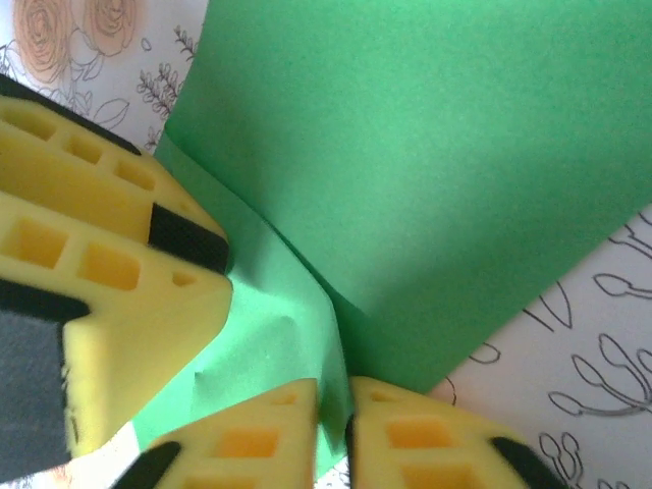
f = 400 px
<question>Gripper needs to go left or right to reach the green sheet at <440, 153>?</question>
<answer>Right</answer>
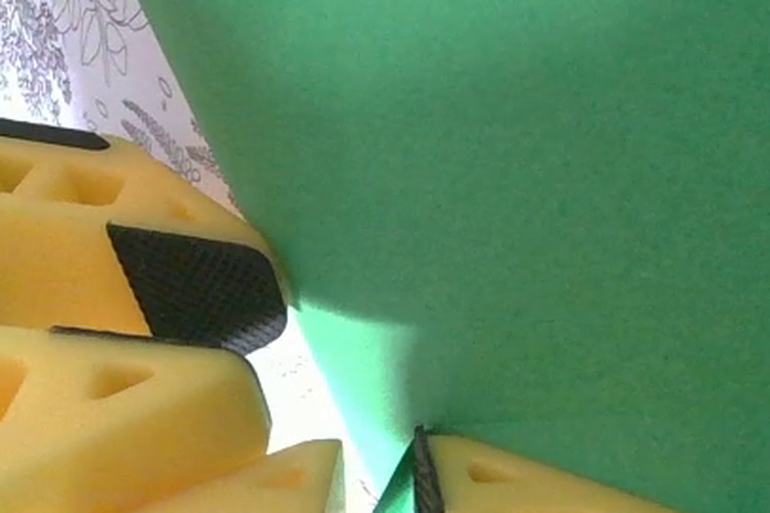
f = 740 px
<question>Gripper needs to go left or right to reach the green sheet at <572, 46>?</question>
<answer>Right</answer>
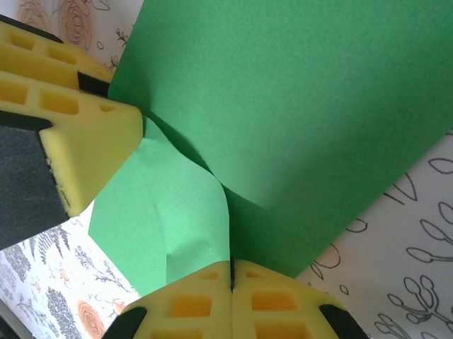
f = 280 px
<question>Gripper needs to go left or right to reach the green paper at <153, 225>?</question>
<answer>Left</answer>
